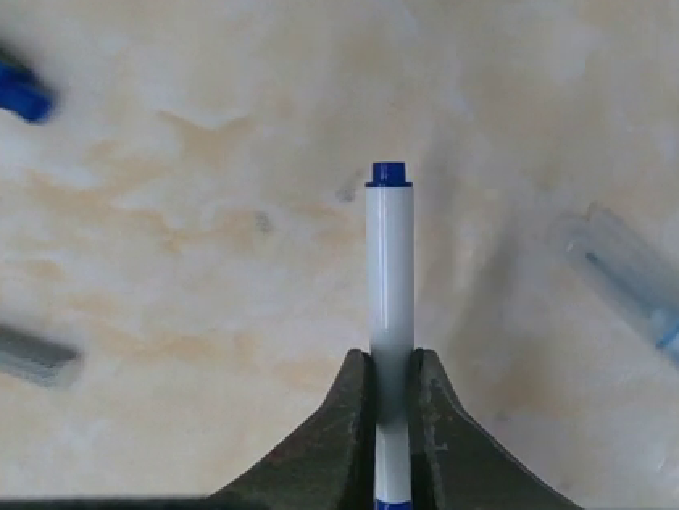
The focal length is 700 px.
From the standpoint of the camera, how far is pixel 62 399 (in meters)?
0.208

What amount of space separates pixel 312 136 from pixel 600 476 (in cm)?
10.9

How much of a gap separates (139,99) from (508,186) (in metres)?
0.101

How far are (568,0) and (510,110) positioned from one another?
0.090 ft

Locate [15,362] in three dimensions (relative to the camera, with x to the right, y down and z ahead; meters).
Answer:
(-0.090, 0.030, 0.204)

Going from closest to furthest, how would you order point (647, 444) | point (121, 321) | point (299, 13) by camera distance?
1. point (647, 444)
2. point (299, 13)
3. point (121, 321)

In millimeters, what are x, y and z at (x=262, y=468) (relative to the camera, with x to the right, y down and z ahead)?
(-9, 26, 86)

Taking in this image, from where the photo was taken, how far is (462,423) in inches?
3.92

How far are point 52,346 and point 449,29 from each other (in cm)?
14.0

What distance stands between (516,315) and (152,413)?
0.104 meters

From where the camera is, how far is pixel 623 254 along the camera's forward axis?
0.154 metres

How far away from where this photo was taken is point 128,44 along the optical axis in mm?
193

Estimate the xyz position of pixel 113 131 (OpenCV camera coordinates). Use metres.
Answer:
(-0.060, -0.033, 0.196)

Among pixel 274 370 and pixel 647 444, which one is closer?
pixel 647 444

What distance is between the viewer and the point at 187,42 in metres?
0.187

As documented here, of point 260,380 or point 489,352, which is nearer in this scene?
point 489,352

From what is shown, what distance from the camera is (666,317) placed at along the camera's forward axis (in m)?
0.144

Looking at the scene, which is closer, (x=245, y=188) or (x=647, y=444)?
(x=647, y=444)

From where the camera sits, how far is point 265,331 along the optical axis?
18.5cm

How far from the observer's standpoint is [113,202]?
0.648 feet

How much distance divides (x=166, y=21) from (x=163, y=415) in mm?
105

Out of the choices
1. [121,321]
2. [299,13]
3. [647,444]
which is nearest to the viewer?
[647,444]

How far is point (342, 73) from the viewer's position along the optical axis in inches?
6.84
